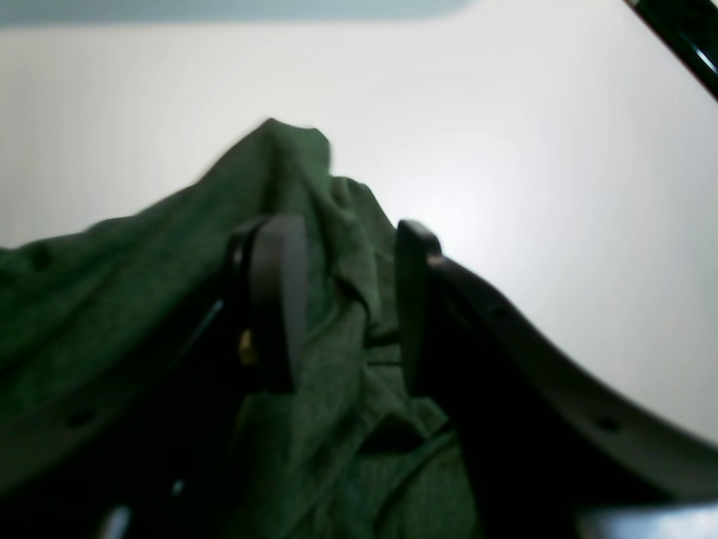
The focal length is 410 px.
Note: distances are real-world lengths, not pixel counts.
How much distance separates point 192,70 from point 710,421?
13.24 inches

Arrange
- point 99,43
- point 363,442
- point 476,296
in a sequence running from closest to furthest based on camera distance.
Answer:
point 476,296, point 363,442, point 99,43

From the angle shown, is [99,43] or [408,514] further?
[99,43]

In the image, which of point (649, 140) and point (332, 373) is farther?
point (649, 140)

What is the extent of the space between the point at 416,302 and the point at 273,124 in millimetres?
159

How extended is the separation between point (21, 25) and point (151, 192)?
0.117 metres

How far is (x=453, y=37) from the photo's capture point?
299mm

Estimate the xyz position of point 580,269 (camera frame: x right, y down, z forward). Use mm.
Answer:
(128, 0, 241)

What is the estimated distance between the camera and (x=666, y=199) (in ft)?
0.960

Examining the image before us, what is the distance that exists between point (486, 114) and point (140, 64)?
8.19 inches

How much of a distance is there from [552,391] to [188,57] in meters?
0.242

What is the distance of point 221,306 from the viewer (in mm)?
81

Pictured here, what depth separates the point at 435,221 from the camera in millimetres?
224

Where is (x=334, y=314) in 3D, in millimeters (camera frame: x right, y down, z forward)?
(-10, 19, 169)

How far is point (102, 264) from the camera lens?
149 millimetres

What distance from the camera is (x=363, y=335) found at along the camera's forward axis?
0.540ft

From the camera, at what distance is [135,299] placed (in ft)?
0.466

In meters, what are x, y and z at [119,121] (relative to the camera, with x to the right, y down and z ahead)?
(-0.115, -0.071, 0.193)

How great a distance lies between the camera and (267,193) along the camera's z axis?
0.637 feet

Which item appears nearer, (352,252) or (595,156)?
(352,252)

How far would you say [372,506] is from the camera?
0.484 ft

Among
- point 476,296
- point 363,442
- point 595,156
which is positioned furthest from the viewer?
point 595,156

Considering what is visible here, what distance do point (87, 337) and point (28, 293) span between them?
27mm
